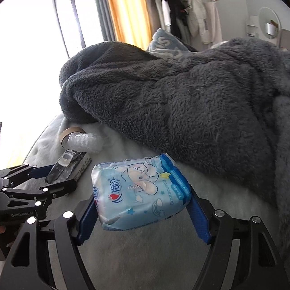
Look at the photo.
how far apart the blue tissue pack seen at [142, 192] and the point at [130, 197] ~0.9 cm
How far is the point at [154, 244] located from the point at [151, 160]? ~8.3 cm
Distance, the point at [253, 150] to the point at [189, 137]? ~7.6 cm
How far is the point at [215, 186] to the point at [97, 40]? ~240.7 cm
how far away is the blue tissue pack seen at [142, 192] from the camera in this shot ~9.2 cm
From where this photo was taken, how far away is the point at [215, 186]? ~14.9 cm
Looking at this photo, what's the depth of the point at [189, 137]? ~14.9 cm
